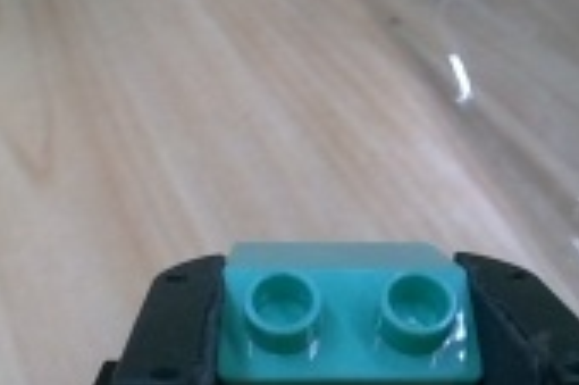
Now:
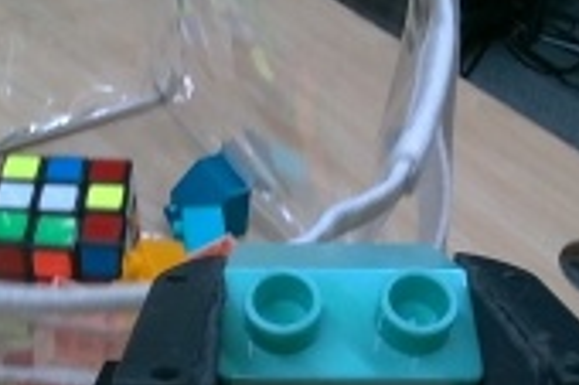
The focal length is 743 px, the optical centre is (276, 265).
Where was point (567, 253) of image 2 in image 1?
out of view
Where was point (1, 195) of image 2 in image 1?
out of view
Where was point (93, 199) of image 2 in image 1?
out of view
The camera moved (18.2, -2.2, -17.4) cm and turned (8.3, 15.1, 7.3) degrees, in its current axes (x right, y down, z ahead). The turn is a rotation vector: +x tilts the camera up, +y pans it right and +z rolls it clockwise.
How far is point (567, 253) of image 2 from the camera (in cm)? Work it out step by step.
Match in image 1: out of view, so can't triangulate
Depth by eye ≈ 41.4 cm
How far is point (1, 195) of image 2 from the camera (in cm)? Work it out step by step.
Match in image 1: out of view, so can't triangulate
Depth by eye ≈ 30.3 cm
